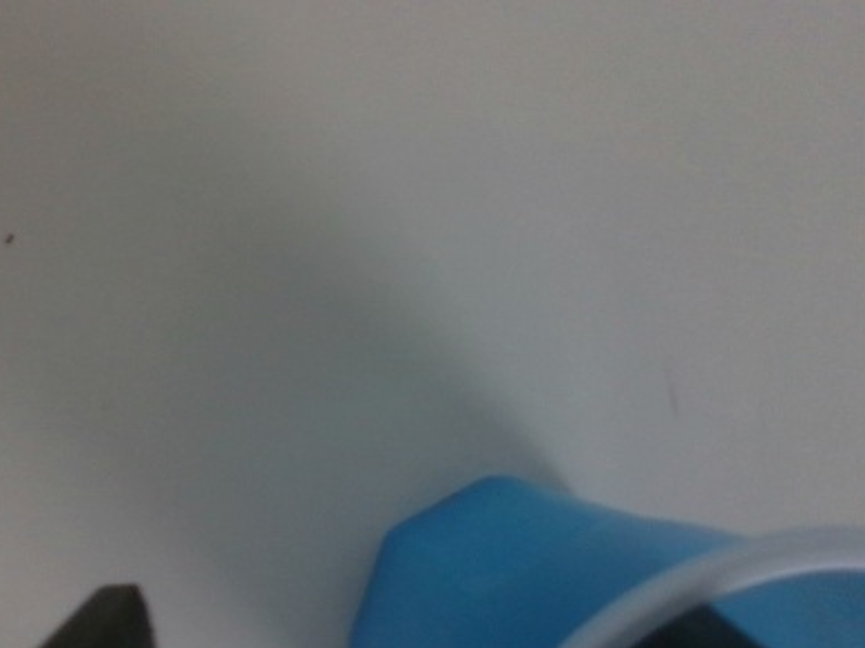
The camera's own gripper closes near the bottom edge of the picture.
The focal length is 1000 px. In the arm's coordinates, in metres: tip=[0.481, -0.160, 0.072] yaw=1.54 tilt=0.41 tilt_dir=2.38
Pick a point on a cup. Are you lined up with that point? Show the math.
Cup: at (536, 609)
Where the gripper would land: (318, 564)
Error right in the image ≈ 0.021 m
Error up in the image ≈ 0.000 m
Image right, in the arm's axes = (cos(yaw), sin(yaw)) = (cos(1.54), sin(1.54)) = (0.031, 1.000)
Image up, in the arm's axes = (-sin(yaw), cos(yaw)) = (-1.000, 0.031)
Move = error right × image right + error up × image up = 0.021 × (0.031, 1.000) + 0.000 × (-1.000, 0.031) = (0.001, 0.021) m
Target = tip + move = (0.481, -0.160) + (0.001, 0.021) = (0.482, -0.139) m
Distance to move = √(0.001² + 0.021²) = 0.021 m
Lined up (within 0.02 m)? 0.021 ≥ 0.02, so no
